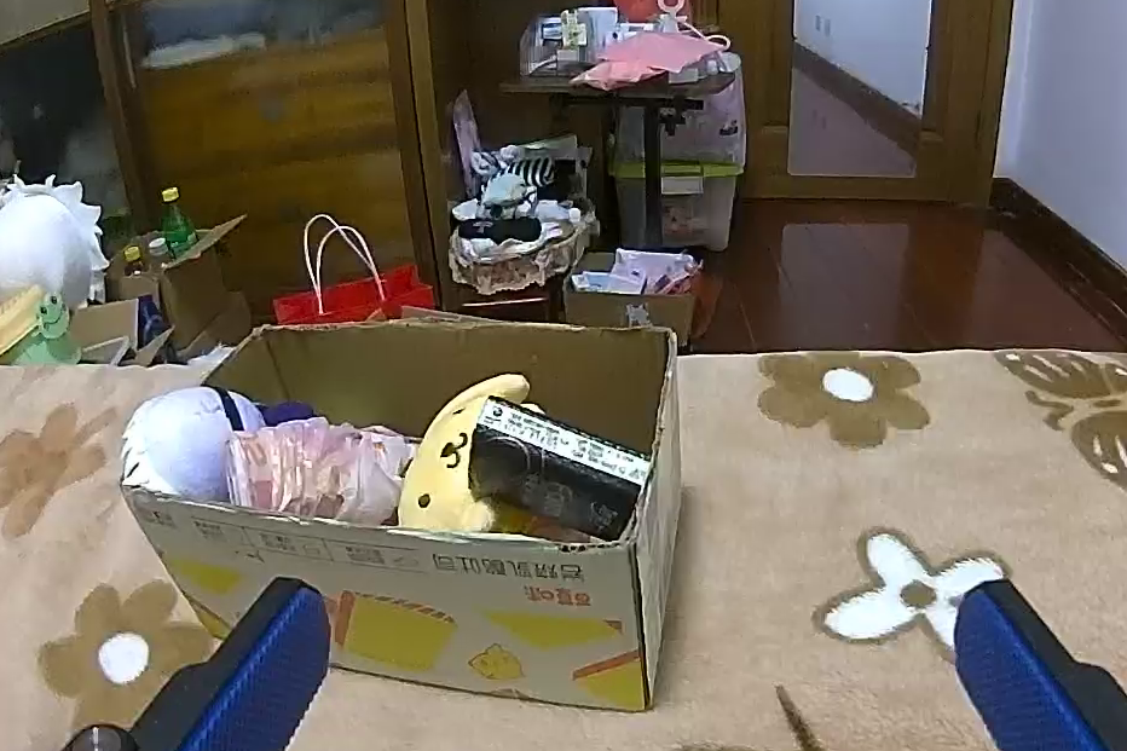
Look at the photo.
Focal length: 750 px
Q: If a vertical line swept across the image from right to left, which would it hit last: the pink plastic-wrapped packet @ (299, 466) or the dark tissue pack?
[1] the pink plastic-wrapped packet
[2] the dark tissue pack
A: 1
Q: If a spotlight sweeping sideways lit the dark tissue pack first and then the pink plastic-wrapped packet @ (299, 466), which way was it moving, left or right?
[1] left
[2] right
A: 1
